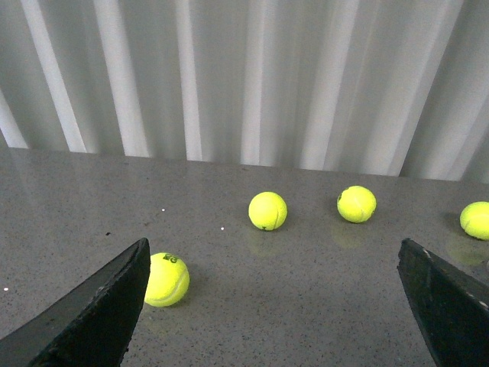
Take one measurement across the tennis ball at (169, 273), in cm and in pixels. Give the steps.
Actual size ≈ 6.2 cm
Opposite edges: (164, 306), (172, 255)
Apparent size = √((172 - 164)² + (306 - 255)²) = 52 px
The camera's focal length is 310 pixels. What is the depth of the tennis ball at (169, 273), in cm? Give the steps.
Distance from the camera = focal length · actual size / apparent size = 310 · 6.2 / 52 = 37.0 cm
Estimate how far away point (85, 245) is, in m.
0.48
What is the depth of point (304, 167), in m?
0.75
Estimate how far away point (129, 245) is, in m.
0.48
